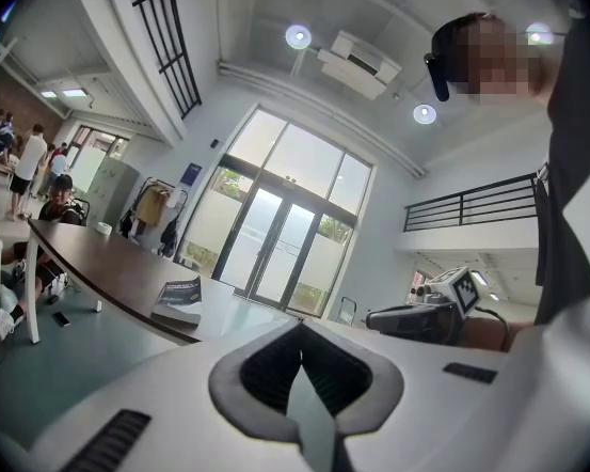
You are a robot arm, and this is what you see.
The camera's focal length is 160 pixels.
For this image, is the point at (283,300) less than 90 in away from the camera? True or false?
false
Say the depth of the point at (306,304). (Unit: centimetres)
355.4 cm
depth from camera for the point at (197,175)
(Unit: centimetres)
295.2 cm
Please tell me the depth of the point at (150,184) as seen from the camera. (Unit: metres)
2.400 m
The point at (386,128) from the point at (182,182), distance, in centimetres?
549.3 cm
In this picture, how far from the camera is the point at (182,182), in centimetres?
287.0 cm
